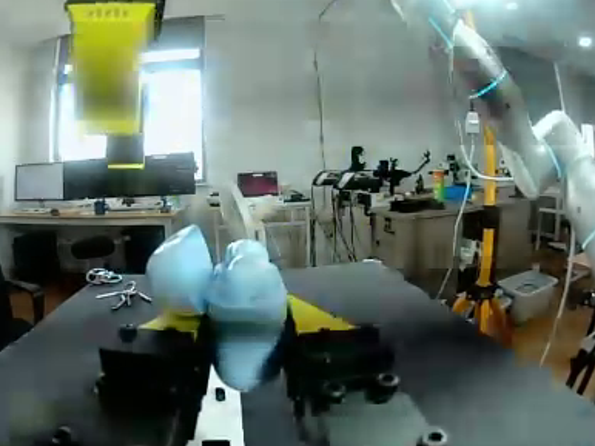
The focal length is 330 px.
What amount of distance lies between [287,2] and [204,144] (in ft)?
4.964

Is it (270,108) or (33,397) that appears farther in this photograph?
(270,108)

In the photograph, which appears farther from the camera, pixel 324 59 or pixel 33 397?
pixel 324 59

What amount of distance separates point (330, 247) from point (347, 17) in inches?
86.12

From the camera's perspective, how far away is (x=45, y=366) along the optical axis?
0.295 metres

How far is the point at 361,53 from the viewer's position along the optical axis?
2.776 meters

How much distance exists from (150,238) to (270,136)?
1364 mm

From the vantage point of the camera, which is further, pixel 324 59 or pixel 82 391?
pixel 324 59

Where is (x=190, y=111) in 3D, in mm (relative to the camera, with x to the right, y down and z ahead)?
(-956, -995, 2688)

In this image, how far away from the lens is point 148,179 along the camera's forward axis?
7.592 feet

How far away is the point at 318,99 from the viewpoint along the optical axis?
279.3cm

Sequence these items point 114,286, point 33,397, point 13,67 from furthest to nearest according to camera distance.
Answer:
point 13,67, point 114,286, point 33,397

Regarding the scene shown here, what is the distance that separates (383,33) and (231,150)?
6.279 ft

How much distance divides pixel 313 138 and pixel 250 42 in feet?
3.524

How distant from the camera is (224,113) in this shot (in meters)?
2.692

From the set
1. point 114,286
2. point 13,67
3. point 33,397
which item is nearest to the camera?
point 33,397

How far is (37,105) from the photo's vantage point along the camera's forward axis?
2268 millimetres

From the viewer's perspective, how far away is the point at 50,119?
7.644ft

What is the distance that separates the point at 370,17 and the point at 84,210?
3.169 metres

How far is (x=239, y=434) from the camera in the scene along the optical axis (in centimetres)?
24.6

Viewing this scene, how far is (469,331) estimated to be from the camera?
410 mm

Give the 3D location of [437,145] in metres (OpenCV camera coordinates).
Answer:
(1.418, -0.715, 2.978)

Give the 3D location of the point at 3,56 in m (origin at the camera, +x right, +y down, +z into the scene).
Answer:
(-2.601, -1.420, 1.707)
